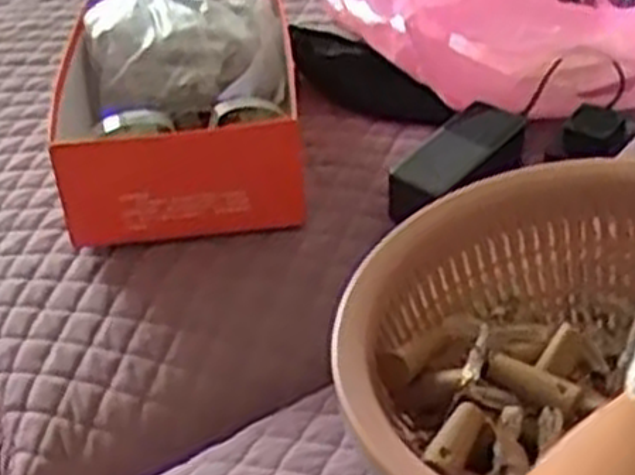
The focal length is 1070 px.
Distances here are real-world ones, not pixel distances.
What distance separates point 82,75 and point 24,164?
0.14 metres

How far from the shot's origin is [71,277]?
0.85 metres

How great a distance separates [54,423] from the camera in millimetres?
761

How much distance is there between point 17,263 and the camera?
88.6cm

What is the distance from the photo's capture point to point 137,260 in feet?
2.75

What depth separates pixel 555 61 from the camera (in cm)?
92.9

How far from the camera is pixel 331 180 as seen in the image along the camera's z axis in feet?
2.97

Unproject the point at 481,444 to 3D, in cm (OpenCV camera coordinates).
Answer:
(8.5, 10.7, 56.1)

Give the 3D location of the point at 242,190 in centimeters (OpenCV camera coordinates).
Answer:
(-5.8, -3.7, 83.5)

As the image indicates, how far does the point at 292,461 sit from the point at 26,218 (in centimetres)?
38.0

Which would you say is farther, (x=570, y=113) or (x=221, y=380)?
(x=570, y=113)

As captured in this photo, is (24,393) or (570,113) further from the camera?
(570,113)

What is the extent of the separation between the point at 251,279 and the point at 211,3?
0.26m

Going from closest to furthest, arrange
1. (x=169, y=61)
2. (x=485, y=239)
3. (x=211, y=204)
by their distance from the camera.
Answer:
(x=485, y=239)
(x=211, y=204)
(x=169, y=61)

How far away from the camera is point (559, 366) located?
60.0 centimetres

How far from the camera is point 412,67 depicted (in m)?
0.97

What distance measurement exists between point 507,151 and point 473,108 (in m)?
0.06

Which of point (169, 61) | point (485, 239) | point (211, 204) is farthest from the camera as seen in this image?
point (169, 61)

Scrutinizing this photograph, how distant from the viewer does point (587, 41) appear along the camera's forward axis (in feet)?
3.13

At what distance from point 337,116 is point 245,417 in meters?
0.34

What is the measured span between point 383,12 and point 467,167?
0.805 feet

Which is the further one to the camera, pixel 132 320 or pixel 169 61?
pixel 169 61

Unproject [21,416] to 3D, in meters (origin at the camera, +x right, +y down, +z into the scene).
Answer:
(-0.215, 0.130, 0.779)
